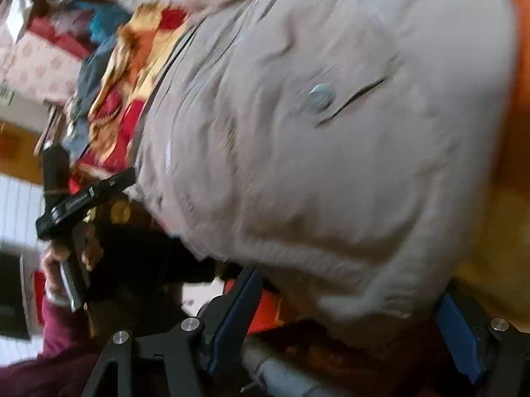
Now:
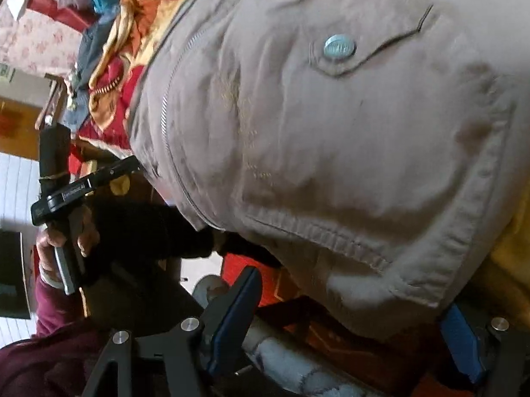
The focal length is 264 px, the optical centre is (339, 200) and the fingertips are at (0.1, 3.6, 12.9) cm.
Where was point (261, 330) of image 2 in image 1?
[263, 351]
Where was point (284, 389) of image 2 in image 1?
out of view
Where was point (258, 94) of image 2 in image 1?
[252, 141]
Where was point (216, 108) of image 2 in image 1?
[215, 152]
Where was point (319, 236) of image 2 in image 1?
[308, 262]
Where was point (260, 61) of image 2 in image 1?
[252, 110]
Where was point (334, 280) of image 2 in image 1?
[324, 299]
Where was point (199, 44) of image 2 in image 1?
[197, 89]
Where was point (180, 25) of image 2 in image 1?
[177, 65]
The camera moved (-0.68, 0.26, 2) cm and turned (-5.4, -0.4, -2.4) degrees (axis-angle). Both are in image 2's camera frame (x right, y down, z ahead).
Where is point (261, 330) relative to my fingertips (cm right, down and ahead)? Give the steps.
Match in image 1: (263, 351)
Lens distortion: too large to triangulate
Depth ≈ 29.0 cm
Right of the camera ≈ -9.6 cm
Down from the camera ≈ 16.1 cm
Offset = (right, down, depth) - fingertips = (-9.6, 16.1, 29.0) - (0.1, 3.6, 12.9) = (-9.7, 12.5, 16.1) cm
Between the fingers? no
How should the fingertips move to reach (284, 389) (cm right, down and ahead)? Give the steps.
Match in image 1: out of view, so can't triangulate
Depth ≈ 22.2 cm
Right of the camera ≈ -5.8 cm
Down from the camera ≈ 19.8 cm
Offset = (right, down, depth) - fingertips = (-5.8, 19.8, 22.2) - (0.1, 3.6, 12.9) = (-5.9, 16.2, 9.3) cm
Between the fingers? no
